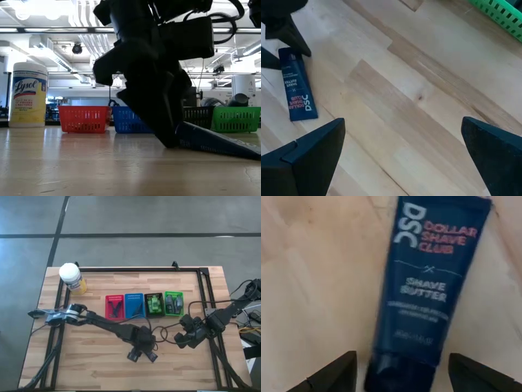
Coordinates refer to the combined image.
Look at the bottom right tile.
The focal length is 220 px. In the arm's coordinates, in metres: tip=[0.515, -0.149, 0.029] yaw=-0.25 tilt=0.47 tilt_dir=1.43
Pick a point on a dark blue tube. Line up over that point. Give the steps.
Dark blue tube: pixel (427, 299)
Going straight down, the gripper lands at: (403, 361)
Gap right in the picture ~ 0.009 m
Gap up in the picture ~ 0.026 m
Picture right, in the arm's axes = (cos(yaw), sin(yaw)) = (cos(-0.25), sin(-0.25)) = (0.969, -0.247)
Picture up, in the arm's axes = (-sin(yaw), cos(yaw)) = (0.247, 0.969)
Move = gap right * picture right + gap up * picture up = 0.009 * (0.969, -0.247) + 0.026 * (0.247, 0.969) = (0.015, 0.023) m
New position = tip + move = (0.515, -0.149) + (0.015, 0.023) = (0.530, -0.126) m
Distance to move = sqrt(0.015**2 + 0.023**2) = 0.027 m
Lined up to begin with (within 0.02 m)? 0.027 >= 0.02, so no
